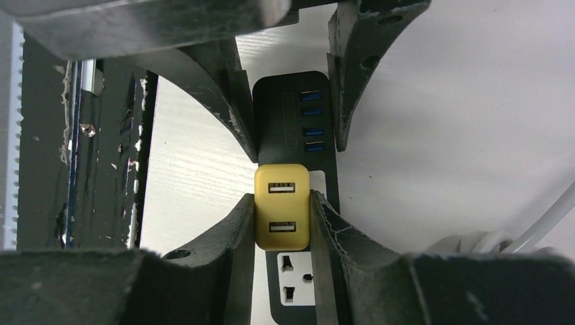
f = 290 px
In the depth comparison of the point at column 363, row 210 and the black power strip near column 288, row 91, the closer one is the black power strip near column 288, row 91.
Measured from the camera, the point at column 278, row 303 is 17.9 cm away.
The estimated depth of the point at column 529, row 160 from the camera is 18.9 cm.
